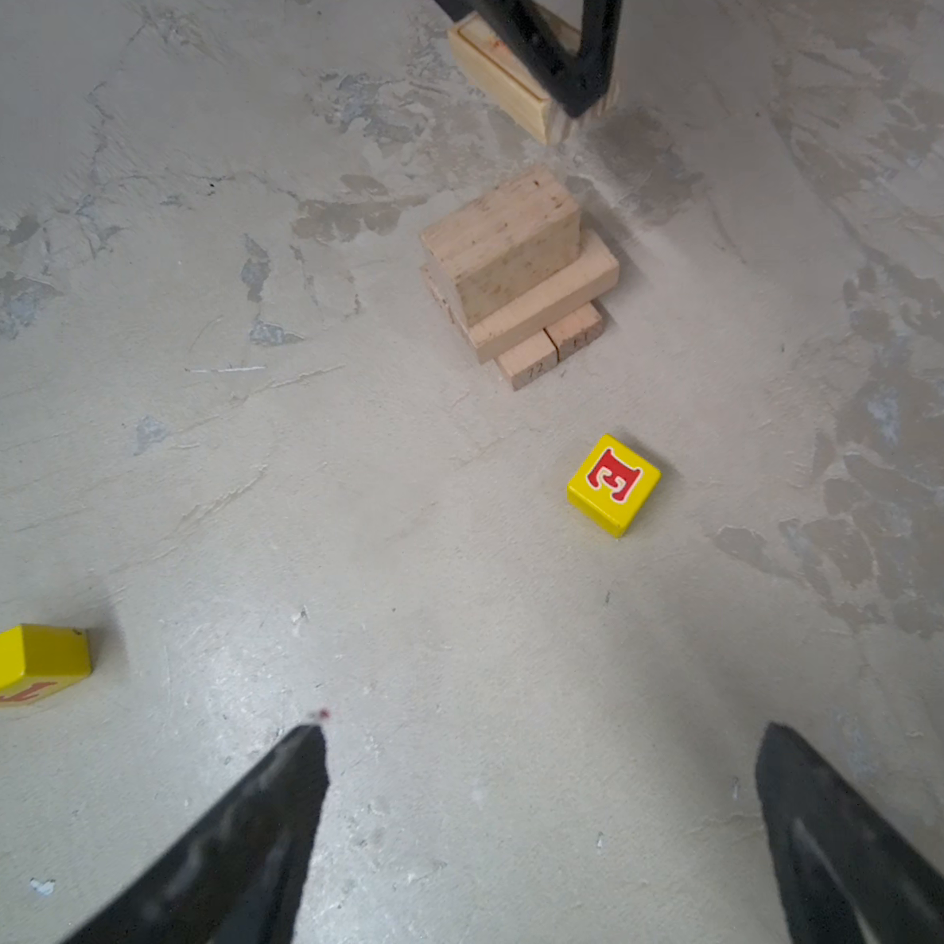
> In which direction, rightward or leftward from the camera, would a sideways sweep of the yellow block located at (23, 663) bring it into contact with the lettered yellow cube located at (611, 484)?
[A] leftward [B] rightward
[B] rightward
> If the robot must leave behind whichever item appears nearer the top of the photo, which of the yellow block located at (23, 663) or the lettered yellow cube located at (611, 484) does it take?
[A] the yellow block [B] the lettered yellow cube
[A] the yellow block
